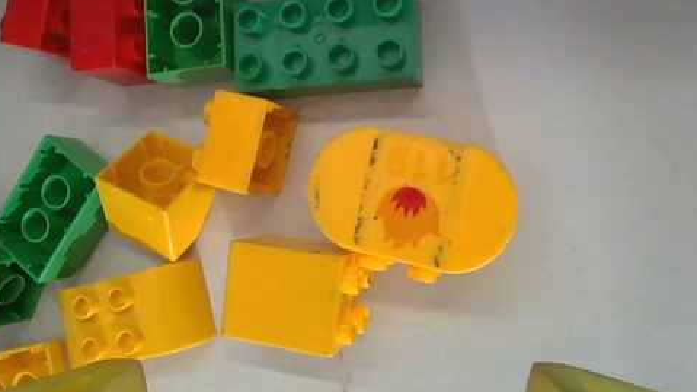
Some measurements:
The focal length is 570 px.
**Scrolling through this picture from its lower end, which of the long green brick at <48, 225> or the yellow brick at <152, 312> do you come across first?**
the yellow brick

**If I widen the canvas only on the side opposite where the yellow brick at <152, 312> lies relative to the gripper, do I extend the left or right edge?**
right

